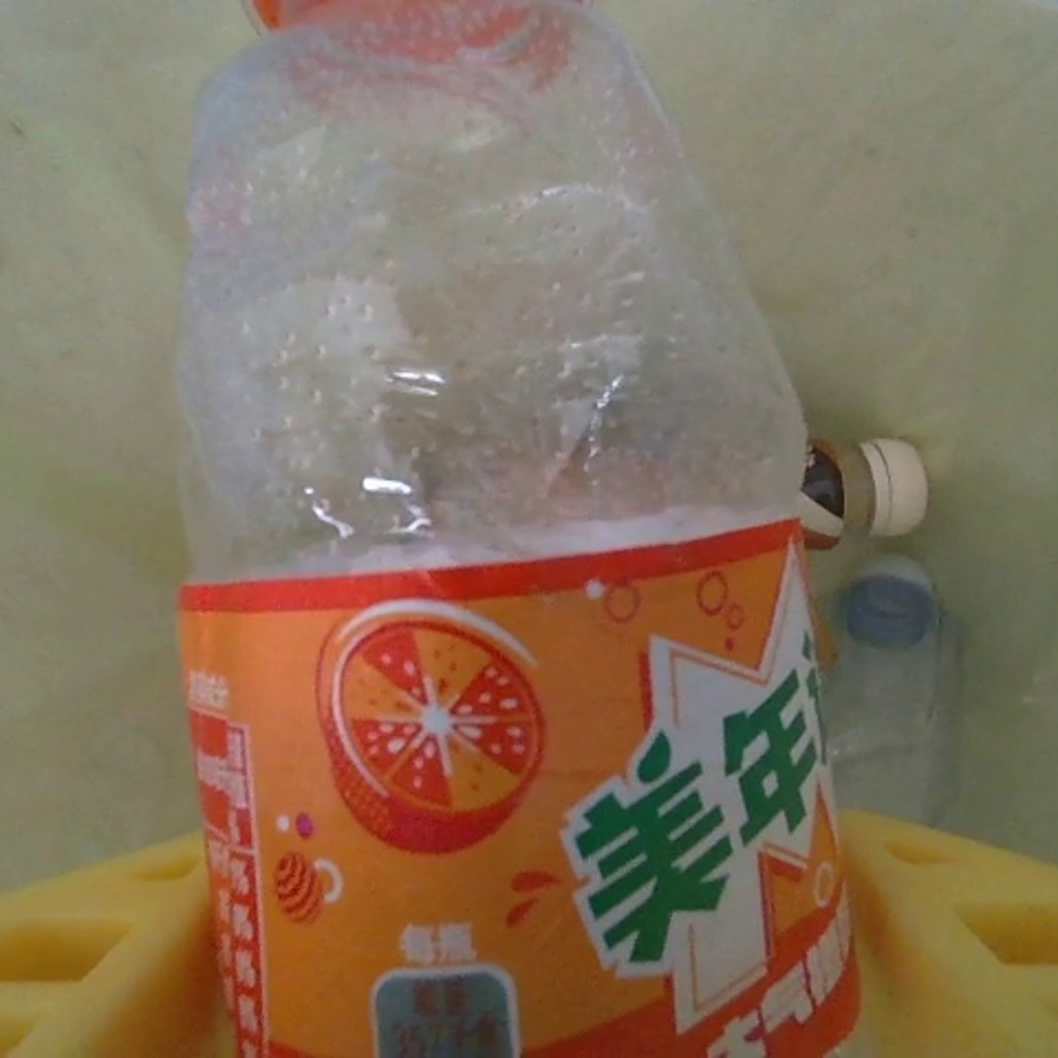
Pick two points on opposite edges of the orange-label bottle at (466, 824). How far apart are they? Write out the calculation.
Physical size ≈ 4.8 cm
Endpoints: (210, 852), (830, 785)
Apparent size = √((830 − 210)² + (852 − 785)²) = 624 px
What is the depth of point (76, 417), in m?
0.17
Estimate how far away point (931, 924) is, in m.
0.07
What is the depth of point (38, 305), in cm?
15.3
